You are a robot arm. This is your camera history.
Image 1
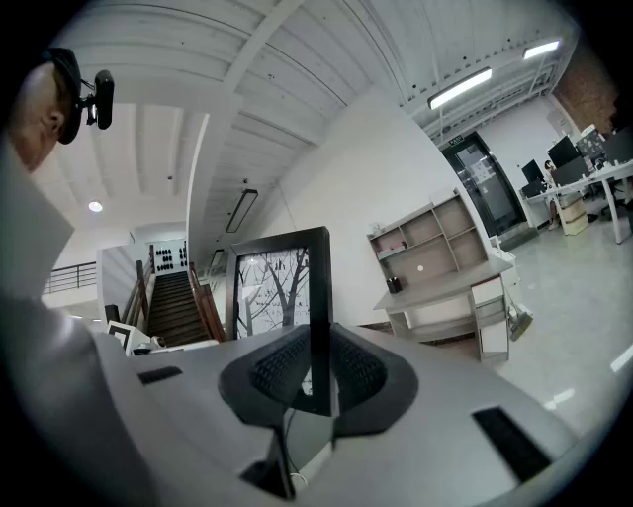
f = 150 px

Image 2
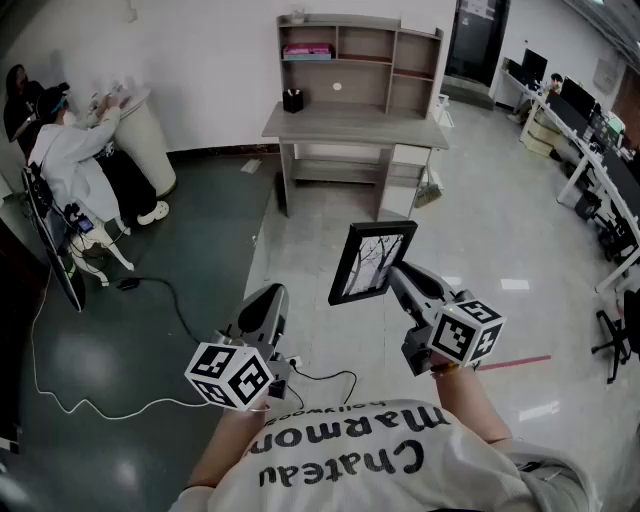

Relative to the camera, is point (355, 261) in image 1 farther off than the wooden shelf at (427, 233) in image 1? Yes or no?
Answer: yes
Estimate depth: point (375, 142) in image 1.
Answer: 1.31 m
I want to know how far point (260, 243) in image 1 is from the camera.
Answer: 0.13 m
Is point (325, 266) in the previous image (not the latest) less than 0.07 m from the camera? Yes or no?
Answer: no
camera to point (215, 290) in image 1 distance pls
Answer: 5.39 m
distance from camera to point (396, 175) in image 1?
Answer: 1.25 m
